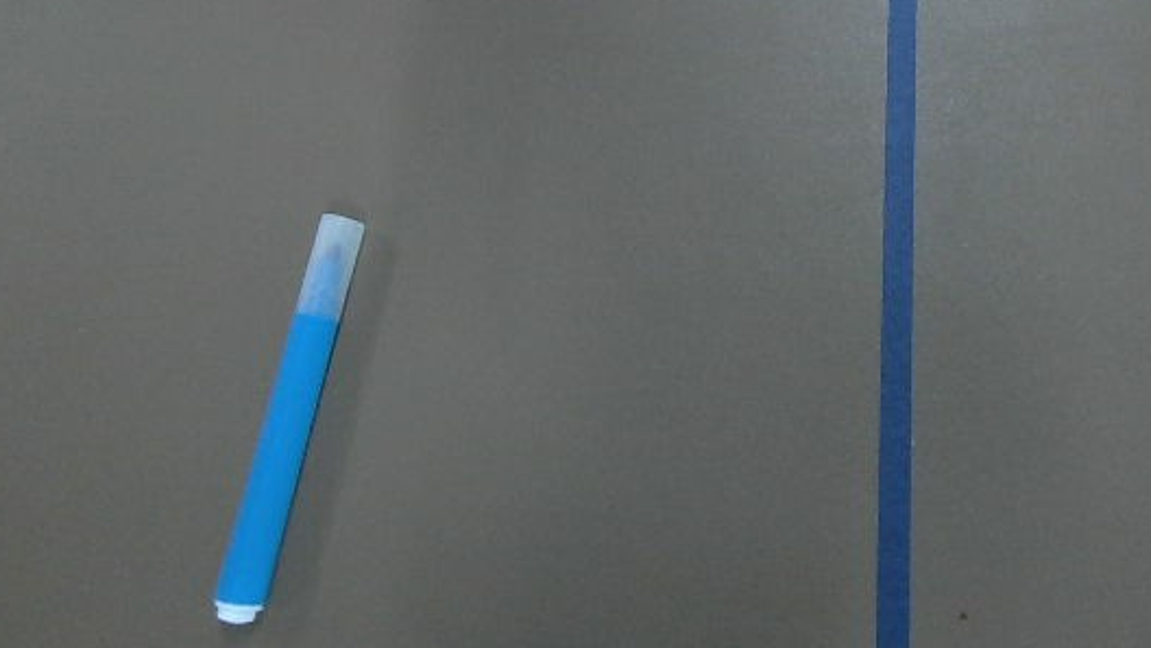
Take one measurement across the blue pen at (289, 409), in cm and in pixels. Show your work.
Physical span ≈ 13.3 cm
Edges: (234, 622), (340, 217)
Span in pixels = √((340 - 234)² + (622 - 217)²) = 419 px
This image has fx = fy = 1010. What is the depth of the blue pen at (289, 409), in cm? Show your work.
Distance = focal length × physical span / span in pixels = 1010 × 13.3 / 419 = 32.1 cm
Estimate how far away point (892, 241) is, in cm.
34.0
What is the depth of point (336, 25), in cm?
38.4
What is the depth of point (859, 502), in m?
0.32
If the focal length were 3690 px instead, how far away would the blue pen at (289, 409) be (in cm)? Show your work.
Distance = focal length × physical span / span in pixels = 3690 × 13.3 / 419 = 117.1 cm
